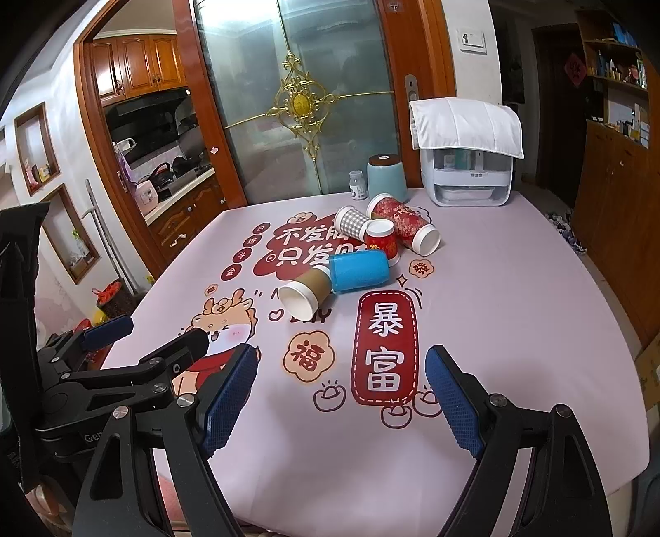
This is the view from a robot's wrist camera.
1. How long is the brown paper cup at (301, 297) please?
A) 9.5 cm
B) 6.6 cm
C) 3.2 cm
D) 4.6 cm
A) 9.5 cm
2. how wide the blue cup at (354, 271) is?
A) 13.2 cm
B) 6.6 cm
B) 6.6 cm
3. Pick the nearer of the small bottle at (358, 185) and the blue cup at (354, 271).
A) the blue cup
B) the small bottle
A) the blue cup
4. How wide should I open the fingers to get around the brown paper cup at (301, 297)?
A) 6.2 cm
B) 26.5 cm
C) 3.0 cm
D) 12.8 cm
A) 6.2 cm
5. Figure out the length of the blue cup at (354, 271).
A) 10.3 cm
B) 16.0 cm
A) 10.3 cm
6. Which is closer to where the photo was taken from, the teal canister at (386, 178) or the white appliance at (468, 142)?
A) the white appliance
B) the teal canister
A) the white appliance
